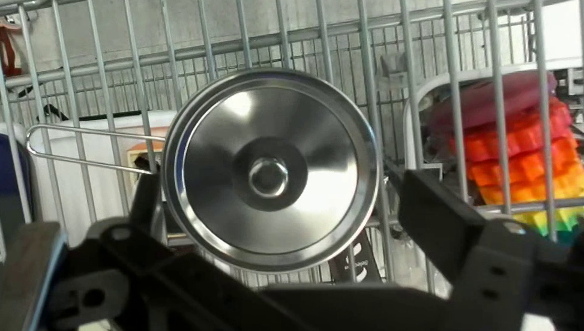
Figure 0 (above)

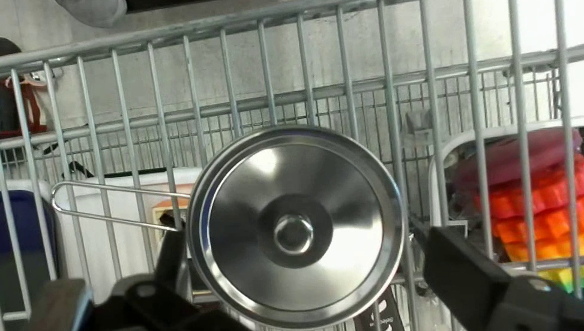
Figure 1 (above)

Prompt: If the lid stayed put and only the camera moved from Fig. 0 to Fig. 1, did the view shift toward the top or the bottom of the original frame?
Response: The top

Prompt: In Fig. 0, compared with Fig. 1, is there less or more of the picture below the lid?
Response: More

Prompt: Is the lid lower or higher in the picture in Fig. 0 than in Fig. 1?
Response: Higher

